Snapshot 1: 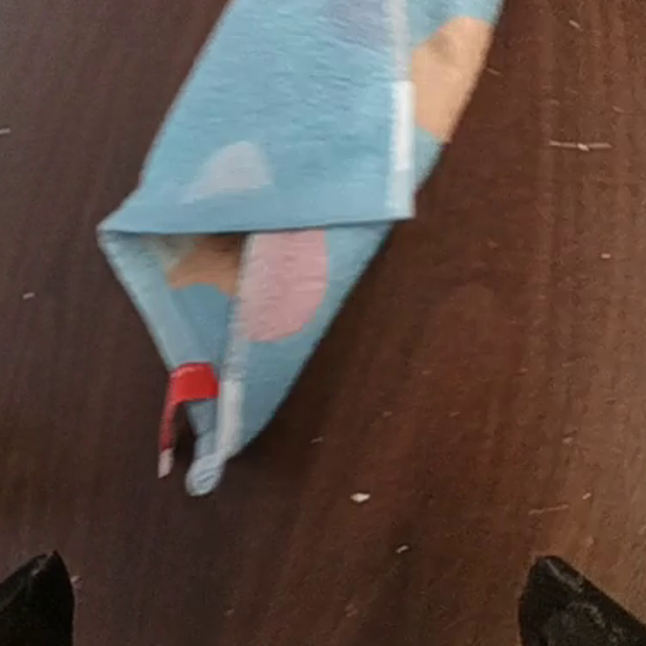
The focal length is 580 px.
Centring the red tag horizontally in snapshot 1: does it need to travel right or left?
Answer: Right
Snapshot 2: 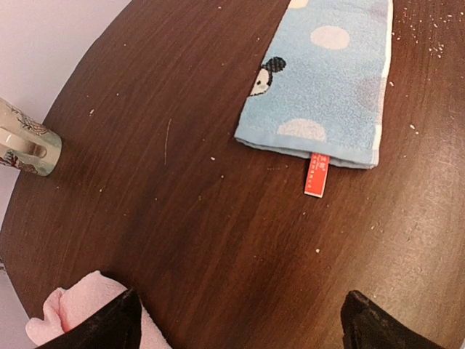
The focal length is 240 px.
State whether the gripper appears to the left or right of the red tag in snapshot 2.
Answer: Left
